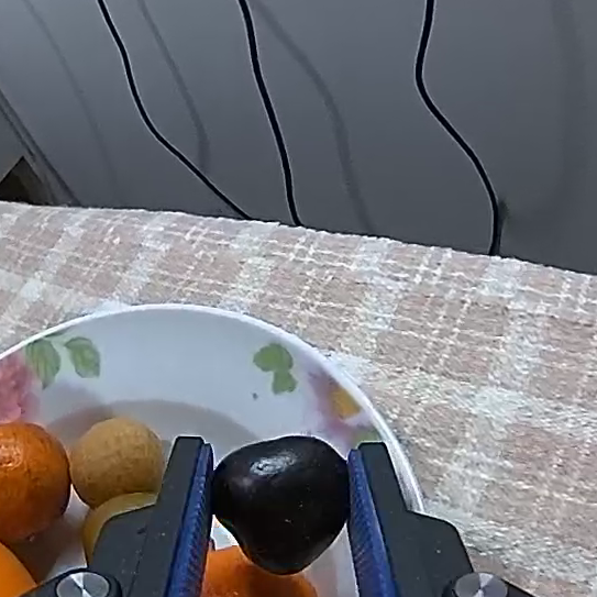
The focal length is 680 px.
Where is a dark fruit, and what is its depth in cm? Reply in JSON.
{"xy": [282, 490], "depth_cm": 11.3}
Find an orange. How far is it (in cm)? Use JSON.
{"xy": [1, 476], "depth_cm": 16.4}
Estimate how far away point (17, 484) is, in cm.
16.5
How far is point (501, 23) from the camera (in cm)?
32.5
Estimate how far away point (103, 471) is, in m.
0.171
